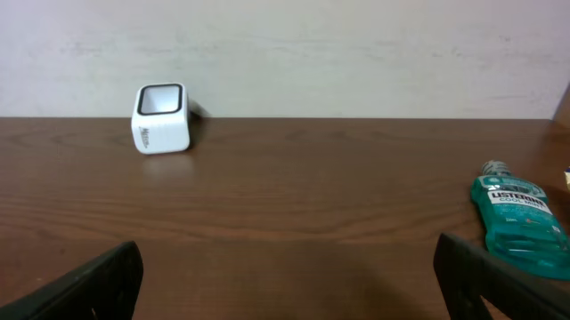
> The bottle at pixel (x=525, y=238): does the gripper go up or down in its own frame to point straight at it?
You'd move down.
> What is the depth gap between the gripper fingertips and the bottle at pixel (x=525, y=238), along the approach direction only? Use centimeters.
That'd be 15 cm.
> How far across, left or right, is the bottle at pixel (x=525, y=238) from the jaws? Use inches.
9 in to the right.
